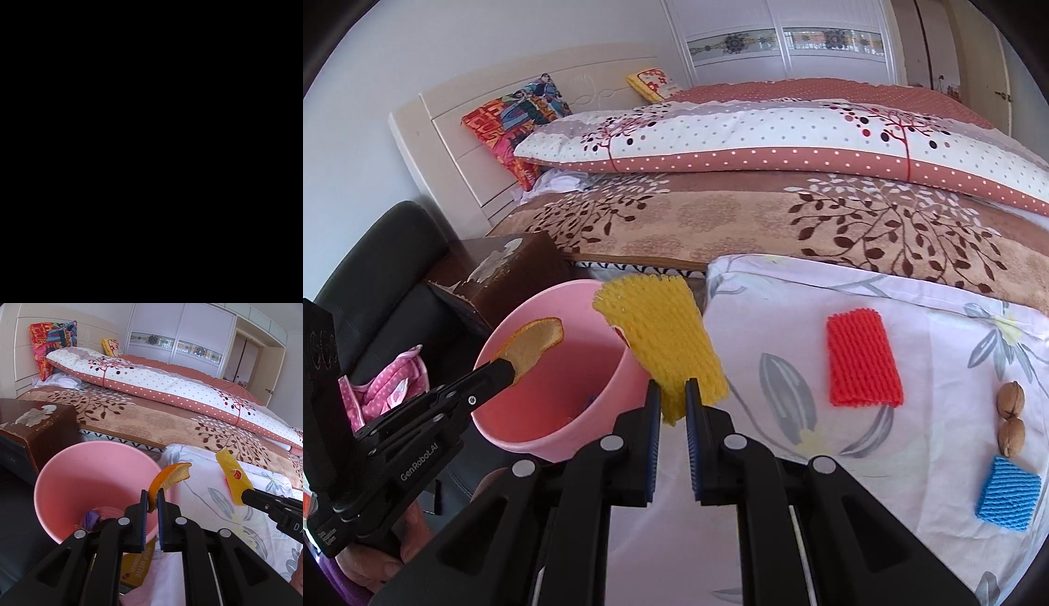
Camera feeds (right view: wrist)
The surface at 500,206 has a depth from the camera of 809 mm.
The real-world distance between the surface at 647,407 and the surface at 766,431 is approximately 143 mm.
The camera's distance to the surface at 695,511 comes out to 171 mm.
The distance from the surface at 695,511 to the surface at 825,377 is 149 mm.
